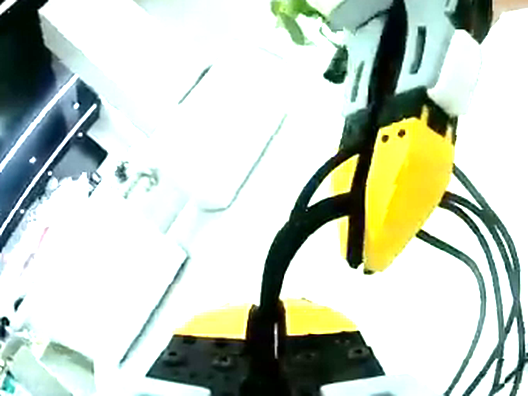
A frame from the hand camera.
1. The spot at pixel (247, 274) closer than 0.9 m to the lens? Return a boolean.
True
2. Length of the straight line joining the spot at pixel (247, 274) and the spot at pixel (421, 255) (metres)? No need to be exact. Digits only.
0.3
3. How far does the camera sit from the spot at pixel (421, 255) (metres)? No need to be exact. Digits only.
0.3
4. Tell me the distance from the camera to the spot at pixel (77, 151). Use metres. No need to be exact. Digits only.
3.6
